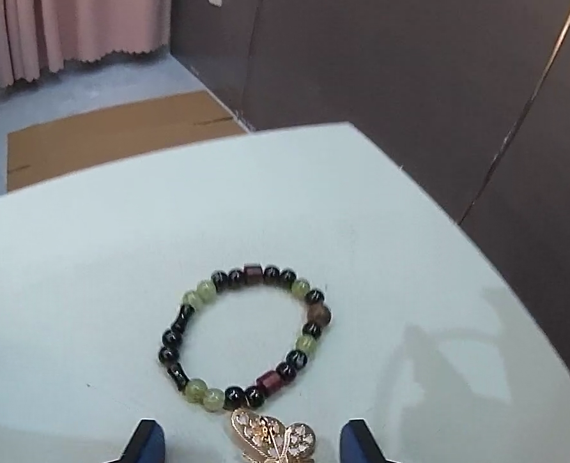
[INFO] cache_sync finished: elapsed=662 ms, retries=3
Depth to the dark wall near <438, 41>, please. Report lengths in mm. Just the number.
553
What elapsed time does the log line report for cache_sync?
662 ms
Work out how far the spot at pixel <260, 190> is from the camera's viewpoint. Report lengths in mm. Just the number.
214
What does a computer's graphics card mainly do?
It processes and renders the images shown on the display.
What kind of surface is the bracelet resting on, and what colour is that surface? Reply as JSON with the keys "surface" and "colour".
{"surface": "table", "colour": "white"}
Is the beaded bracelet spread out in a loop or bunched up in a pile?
Spread out in a loop
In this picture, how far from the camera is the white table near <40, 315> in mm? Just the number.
136
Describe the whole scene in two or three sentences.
A bracelet of black, green and reddish-brown beads lies on a white table, with a gold-coloured butterfly-like ornament beside it. Two dark gripper tips show at the bottom edge. Behind the table are a dark wall, a pink curtain and a flat brown sheet on the pale floor.
